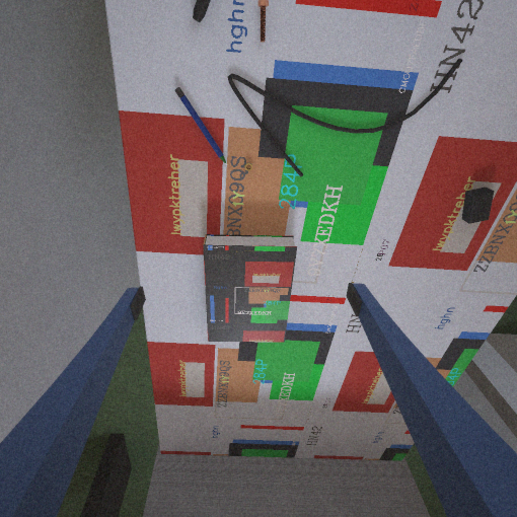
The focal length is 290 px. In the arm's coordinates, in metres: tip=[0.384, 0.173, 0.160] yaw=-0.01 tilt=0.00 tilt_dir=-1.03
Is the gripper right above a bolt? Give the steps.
Bolt: at (263, 6)
Spot straight below the gripper: (242, 162)
Error right in the image ≈ 0.023 m
Error up in the image ≈ 0.159 m
Image right, in the arm's axes = (cos(yaw), sin(yaw)) = (cos(-0.01), sin(-0.01)) = (1.000, -0.010)
Image up, in the arm's axes = (-sin(yaw), cos(yaw)) = (0.010, 1.000)
Move = error right × image right + error up × image up = 0.023 × (1.000, -0.010) + 0.159 × (0.010, 1.000) = (0.025, 0.159) m
New position = tip + move = (0.384, 0.173) + (0.025, 0.159) = (0.409, 0.332) m
Distance to move = √(0.025² + 0.159²) = 0.161 m
Lined up (within 0.02 m)? 0.161 ≥ 0.02, so no
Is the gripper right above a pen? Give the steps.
Pen: at (200, 124)
Spot straight below the gripper: (242, 162)
Error right in the image ≈ -0.050 m
Error up in the image ≈ 0.048 m
Image right, in the arm's axes = (cos(yaw), sin(yaw)) = (cos(-0.01), sin(-0.01)) = (1.000, -0.010)
Image up, in the arm's axes = (-sin(yaw), cos(yaw)) = (0.010, 1.000)
Move = error right × image right + error up × image up = -0.050 × (1.000, -0.010) + 0.048 × (0.010, 1.000) = (-0.050, 0.049) m
New position = tip + move = (0.384, 0.173) + (-0.050, 0.049) = (0.334, 0.222) m
Distance to move = √((-0.050)² + 0.049²) = 0.070 m
Lined up (within 0.02 m)? 0.070 ≥ 0.02, so no
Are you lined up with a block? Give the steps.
Block: at (477, 205)
Spot straight below the gripper: (242, 162)
Error right in the image ≈ 0.315 m
Error up in the image ≈ -0.059 m
Image right, in the arm's axes = (cos(yaw), sin(yaw)) = (cos(-0.01), sin(-0.01)) = (1.000, -0.010)
Image up, in the arm's axes = (-sin(yaw), cos(yaw)) = (0.010, 1.000)
Move = error right × image right + error up × image up = 0.315 × (1.000, -0.010) + (-0.059) × (0.010, 1.000) = (0.314, -0.062) m
New position = tip + move = (0.384, 0.173) + (0.314, -0.062) = (0.698, 0.111) m
Distance to move = √(0.314² + (-0.062)²) = 0.320 m
Lined up (within 0.02 m)? 0.320 ≥ 0.02, so no
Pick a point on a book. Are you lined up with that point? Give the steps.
Book: at (247, 286)
Spot straight below the gripper: (242, 162)
Error right in the image ≈ 0.005 m
Error up in the image ≈ -0.180 m
Image right, in the arm's axes = (cos(yaw), sin(yaw)) = (cos(-0.01), sin(-0.01)) = (1.000, -0.010)
Image up, in the arm's axes = (-sin(yaw), cos(yaw)) = (0.010, 1.000)
Move = error right × image right + error up × image up = 0.005 × (1.000, -0.010) + (-0.180) × (0.010, 1.000) = (0.003, -0.180) m
New position = tip + move = (0.384, 0.173) + (0.003, -0.180) = (0.387, -0.007) m
Distance to move = √(0.003² + (-0.180)²) = 0.180 m
Lined up (within 0.02 m)? 0.180 ≥ 0.02, so no
